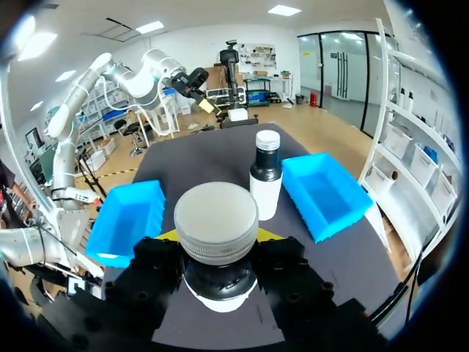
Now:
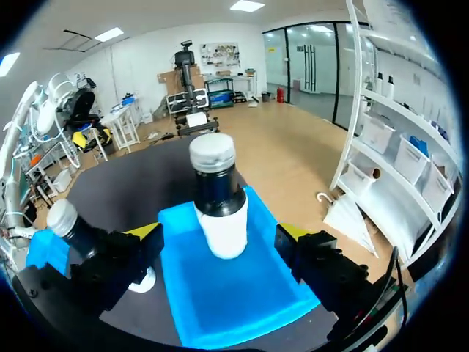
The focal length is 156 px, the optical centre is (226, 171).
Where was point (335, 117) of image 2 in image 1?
[363, 125]
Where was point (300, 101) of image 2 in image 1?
[331, 106]
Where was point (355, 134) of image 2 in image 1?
[379, 141]
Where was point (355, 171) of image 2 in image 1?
[378, 173]
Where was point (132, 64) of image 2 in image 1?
[171, 57]
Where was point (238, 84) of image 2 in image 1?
[274, 85]
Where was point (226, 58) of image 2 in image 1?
[263, 59]
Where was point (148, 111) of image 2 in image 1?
[186, 103]
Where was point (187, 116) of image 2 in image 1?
[230, 111]
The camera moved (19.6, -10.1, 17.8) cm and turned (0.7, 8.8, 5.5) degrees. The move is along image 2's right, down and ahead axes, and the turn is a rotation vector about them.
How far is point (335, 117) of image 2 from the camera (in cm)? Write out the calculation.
In image 1: (363, 125)
Lens distortion: too large to triangulate
Depth ≈ 253.4 cm
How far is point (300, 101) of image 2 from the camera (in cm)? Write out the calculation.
In image 1: (331, 106)
Lens distortion: too large to triangulate
Depth ≈ 333.7 cm
